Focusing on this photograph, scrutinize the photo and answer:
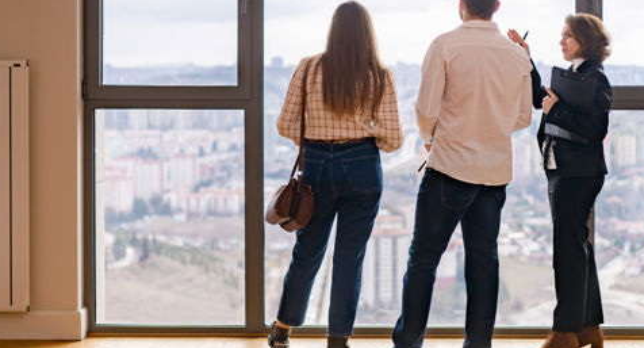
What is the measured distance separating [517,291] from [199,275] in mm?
1430

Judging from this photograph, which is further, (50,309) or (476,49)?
(50,309)

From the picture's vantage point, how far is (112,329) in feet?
13.4

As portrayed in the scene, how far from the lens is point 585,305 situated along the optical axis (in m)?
3.62

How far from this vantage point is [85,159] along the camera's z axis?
4.06m

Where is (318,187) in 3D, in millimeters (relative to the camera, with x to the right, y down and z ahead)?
(-12, 51, 3421)

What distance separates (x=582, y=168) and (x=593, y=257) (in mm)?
444

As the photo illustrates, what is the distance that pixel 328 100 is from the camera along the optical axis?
3321 mm

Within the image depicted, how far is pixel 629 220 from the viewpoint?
3.95 meters

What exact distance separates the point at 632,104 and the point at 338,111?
56.6 inches

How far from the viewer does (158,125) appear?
4.06 metres

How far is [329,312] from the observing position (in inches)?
138

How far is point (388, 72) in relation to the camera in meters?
3.41

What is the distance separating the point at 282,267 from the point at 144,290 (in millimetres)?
638

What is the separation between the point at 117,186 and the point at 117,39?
26.2 inches

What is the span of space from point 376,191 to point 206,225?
982mm

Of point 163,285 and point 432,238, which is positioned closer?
point 432,238

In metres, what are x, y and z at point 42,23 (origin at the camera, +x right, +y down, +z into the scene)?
(-1.23, -0.66, 3.94)

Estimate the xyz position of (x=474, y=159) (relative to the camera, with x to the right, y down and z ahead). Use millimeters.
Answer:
(557, -55, 3249)

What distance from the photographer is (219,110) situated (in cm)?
403
